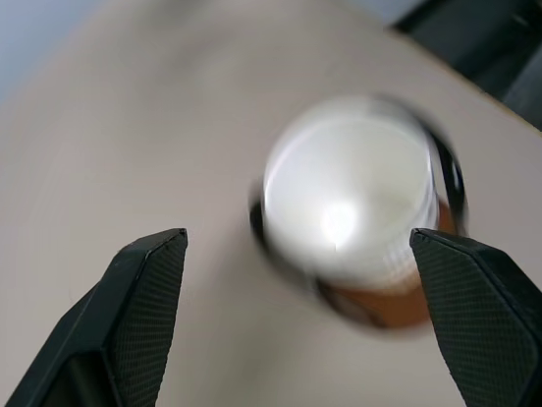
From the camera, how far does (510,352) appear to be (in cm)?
6.5

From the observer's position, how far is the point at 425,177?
158 mm

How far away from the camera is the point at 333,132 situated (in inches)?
7.30

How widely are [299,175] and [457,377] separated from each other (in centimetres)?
11.7

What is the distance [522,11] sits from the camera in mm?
947

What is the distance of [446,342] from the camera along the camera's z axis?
0.087m

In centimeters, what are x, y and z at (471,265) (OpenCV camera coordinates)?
(3.9, 1.2, 7.6)

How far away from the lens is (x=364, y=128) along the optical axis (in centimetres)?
17.9

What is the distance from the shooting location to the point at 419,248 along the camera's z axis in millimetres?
101

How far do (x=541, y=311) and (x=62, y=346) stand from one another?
0.077 meters

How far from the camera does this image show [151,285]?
0.244 feet

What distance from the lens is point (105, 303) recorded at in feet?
0.209

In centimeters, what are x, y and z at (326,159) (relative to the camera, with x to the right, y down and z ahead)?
(2.6, -2.0, 18.3)

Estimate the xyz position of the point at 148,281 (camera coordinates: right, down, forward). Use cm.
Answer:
(-2.3, 1.5, 7.2)
